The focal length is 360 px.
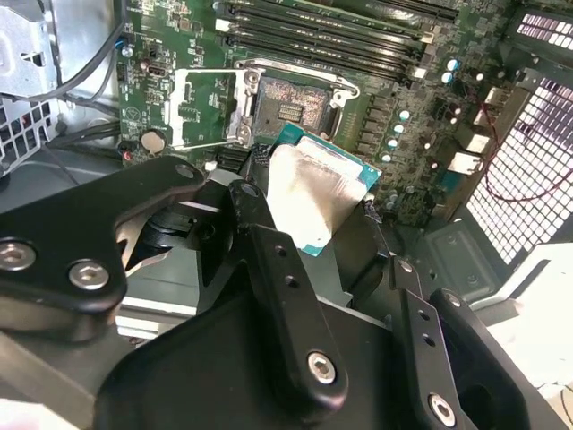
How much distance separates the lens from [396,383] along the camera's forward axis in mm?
72

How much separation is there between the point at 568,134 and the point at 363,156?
14.6 centimetres

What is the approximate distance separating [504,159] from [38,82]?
1.050 feet

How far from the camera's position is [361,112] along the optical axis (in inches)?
11.69

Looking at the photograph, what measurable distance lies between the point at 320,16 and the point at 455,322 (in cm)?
23.2

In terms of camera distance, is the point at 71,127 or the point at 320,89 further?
the point at 71,127

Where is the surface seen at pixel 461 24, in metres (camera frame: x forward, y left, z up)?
(0.258, -0.130, 0.139)

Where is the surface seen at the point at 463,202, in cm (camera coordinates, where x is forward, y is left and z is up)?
(30.9, -15.6, 0.9)

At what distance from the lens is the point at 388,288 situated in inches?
4.13

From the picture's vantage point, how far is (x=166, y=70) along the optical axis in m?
0.273

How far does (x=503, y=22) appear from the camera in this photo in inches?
10.11

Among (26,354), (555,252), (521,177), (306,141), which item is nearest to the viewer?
(26,354)

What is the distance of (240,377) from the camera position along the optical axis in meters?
0.062

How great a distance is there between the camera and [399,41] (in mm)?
261

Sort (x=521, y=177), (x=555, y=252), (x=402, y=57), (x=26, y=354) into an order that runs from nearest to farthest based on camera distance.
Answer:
(x=26, y=354), (x=555, y=252), (x=521, y=177), (x=402, y=57)

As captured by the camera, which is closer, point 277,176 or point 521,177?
point 277,176

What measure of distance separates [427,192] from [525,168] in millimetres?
100

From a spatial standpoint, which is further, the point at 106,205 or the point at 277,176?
the point at 277,176

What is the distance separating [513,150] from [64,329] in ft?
0.965

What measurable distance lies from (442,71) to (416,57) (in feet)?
0.092

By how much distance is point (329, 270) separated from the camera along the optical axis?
29.6 cm

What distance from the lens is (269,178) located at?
13.3 centimetres

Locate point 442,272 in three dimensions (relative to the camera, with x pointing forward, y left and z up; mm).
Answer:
(279, -125, -47)
